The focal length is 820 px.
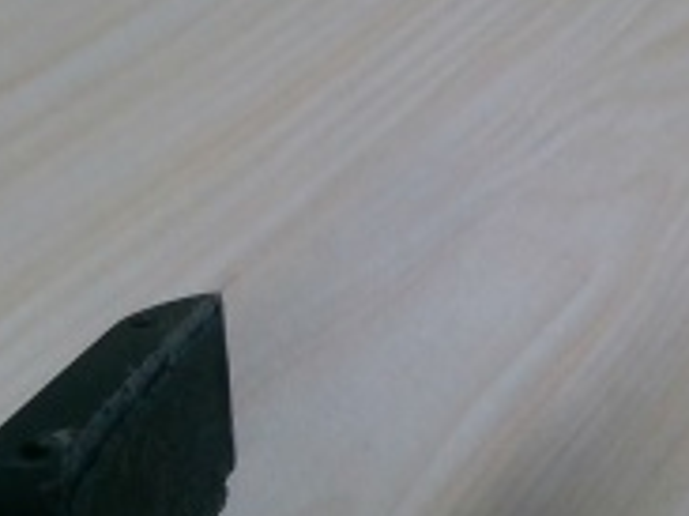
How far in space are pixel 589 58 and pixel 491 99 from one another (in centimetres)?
3.0

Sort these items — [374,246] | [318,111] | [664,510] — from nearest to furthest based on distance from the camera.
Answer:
[664,510] → [374,246] → [318,111]

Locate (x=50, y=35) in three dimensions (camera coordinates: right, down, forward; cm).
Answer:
(-7.3, -5.6, 22.3)

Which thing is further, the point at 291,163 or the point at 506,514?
the point at 291,163

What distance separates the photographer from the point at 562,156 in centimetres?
19.0

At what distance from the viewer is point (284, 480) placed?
0.517 feet

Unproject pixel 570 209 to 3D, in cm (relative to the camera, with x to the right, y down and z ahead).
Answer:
(5.2, -1.1, 18.2)

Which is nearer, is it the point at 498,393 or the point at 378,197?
the point at 498,393

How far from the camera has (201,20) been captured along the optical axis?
222 millimetres

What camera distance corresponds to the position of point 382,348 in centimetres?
16.9

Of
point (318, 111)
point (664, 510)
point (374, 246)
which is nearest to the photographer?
point (664, 510)

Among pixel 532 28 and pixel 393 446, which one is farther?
pixel 532 28

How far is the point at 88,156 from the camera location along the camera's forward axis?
202 millimetres

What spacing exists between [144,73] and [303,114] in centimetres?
4.2

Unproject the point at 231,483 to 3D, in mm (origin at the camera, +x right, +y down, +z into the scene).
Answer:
(-21, 43, 158)

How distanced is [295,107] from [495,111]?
0.159 feet

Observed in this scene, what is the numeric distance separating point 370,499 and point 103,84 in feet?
0.40

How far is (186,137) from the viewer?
202mm

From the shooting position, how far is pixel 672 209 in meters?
0.18

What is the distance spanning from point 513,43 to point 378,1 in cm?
3.8

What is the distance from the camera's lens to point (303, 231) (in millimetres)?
186

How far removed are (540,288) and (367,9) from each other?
0.09m

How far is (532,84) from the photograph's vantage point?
20.2cm
